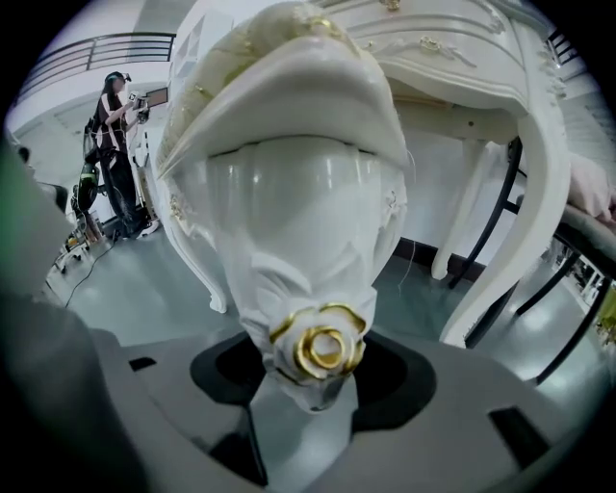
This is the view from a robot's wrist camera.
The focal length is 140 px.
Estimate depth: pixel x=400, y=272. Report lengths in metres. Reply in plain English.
Pixel x=400, y=272 appears at a camera distance of 0.539 metres.
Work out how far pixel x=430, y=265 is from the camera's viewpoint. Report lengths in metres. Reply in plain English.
Along the camera's viewing axis, pixel x=430, y=265 is 0.550 metres out.
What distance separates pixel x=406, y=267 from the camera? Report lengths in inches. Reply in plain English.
Along the camera's viewing axis, pixel x=406, y=267 is 22.0 inches out.
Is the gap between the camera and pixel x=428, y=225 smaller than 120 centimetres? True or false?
True.
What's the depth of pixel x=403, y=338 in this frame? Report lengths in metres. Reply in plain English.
The estimated depth of pixel x=403, y=338 from the camera is 0.324 metres.
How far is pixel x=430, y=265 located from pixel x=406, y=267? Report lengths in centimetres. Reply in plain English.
As the crow flies, pixel x=430, y=265 to pixel x=406, y=267 is 13.3 centimetres.
